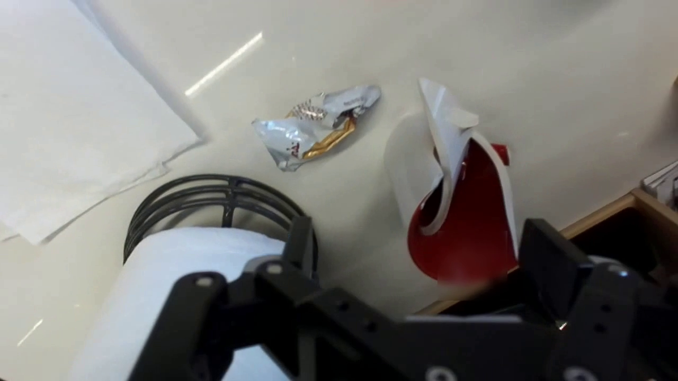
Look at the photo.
How far does point [369, 59] lie from the point of view of this shot? Answer in metres. Roughly is fine. Leave out the unit.
0.28
For this image, determine the depth of point [209, 66]. Answer in metres. Roughly is fine. Leave out the unit.
0.27
I want to know how far point [231, 97] is from the camera. Answer in metres. Roughly is fine. Leave out the unit.
0.29
Measure the straight-line distance from point [220, 22] to point [588, 88]. Answer in metres. Roughly is fine. Leave out the unit.
0.29
